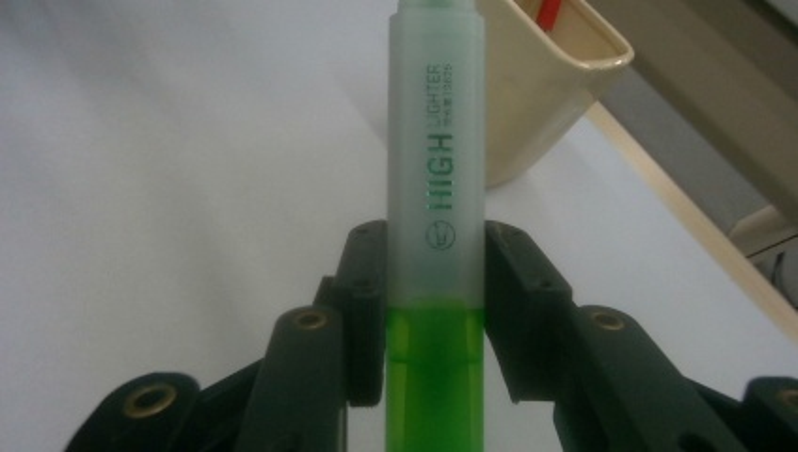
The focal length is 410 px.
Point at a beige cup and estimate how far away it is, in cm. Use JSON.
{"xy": [552, 70], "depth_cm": 21.0}
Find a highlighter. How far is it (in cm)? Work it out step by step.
Position in the image: (435, 93)
Opposite edges: (389, 225), (483, 226)
Size in the image = √((483 − 389)² + (226 − 225)²) = 94 px
True size ≈ 1.9 cm
Distance = focal length × true size ÷ size in the image = 410 × 1.9 ÷ 94 = 8.3 cm
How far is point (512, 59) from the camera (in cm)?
22.2
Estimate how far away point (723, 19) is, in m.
1.213
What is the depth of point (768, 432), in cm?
5.4
